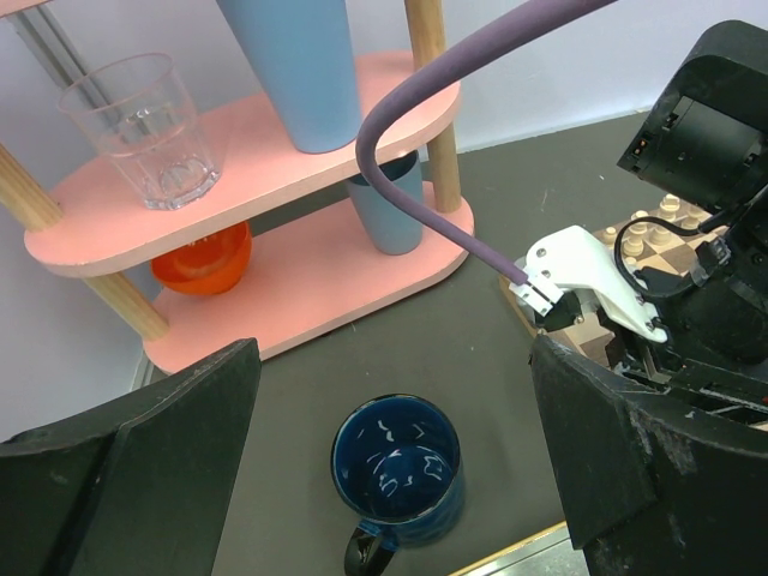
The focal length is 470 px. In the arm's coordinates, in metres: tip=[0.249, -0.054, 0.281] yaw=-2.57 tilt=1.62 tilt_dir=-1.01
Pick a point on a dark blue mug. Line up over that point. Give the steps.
Dark blue mug: pixel (396, 455)
Where the gripper would land: (464, 561)
Offset right in the image ~ -0.045 m
Offset up in the image ~ 0.073 m
Image right, in the arm's axes = (cos(yaw), sin(yaw)) = (cos(-2.57), sin(-2.57)) = (-0.841, -0.541)
Image up, in the arm's axes = (-sin(yaw), cos(yaw)) = (0.541, -0.841)
Move = offset right * image right + offset up * image up = -0.045 * (-0.841, -0.541) + 0.073 * (0.541, -0.841) = (0.077, -0.037) m
New position = tip + move = (0.249, -0.054) + (0.077, -0.037) = (0.326, -0.091) m
Distance to move = sqrt(0.077**2 + (-0.037)**2) = 0.085 m
Lined up to begin with (within 0.02 m)? 0.085 >= 0.02, so no
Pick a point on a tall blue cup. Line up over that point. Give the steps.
Tall blue cup: pixel (294, 42)
Where the gripper would land: (464, 561)
Offset right in the image ~ -0.060 m
Offset up in the image ~ 0.235 m
Image right, in the arm's axes = (cos(yaw), sin(yaw)) = (cos(-2.57), sin(-2.57)) = (-0.841, -0.541)
Image up, in the arm's axes = (-sin(yaw), cos(yaw)) = (0.541, -0.841)
Move = offset right * image right + offset up * image up = -0.060 * (-0.841, -0.541) + 0.235 * (0.541, -0.841) = (0.178, -0.165) m
New position = tip + move = (0.249, -0.054) + (0.178, -0.165) = (0.427, -0.219) m
Distance to move = sqrt(0.178**2 + (-0.165)**2) = 0.243 m
Lined up to begin with (within 0.02 m)? 0.243 >= 0.02, so no
